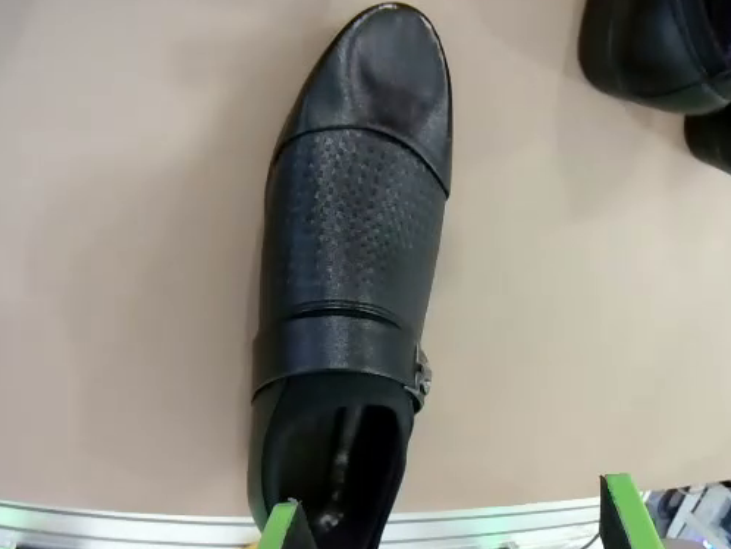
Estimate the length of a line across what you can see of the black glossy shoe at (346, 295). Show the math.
Real size ≈ 7.6 cm
Edges: (261, 287), (426, 304)
Size in the image = √((426 − 261)² + (304 − 287)²) = 166 px
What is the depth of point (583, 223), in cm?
35.4
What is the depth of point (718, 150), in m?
0.33
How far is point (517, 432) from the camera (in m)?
0.42
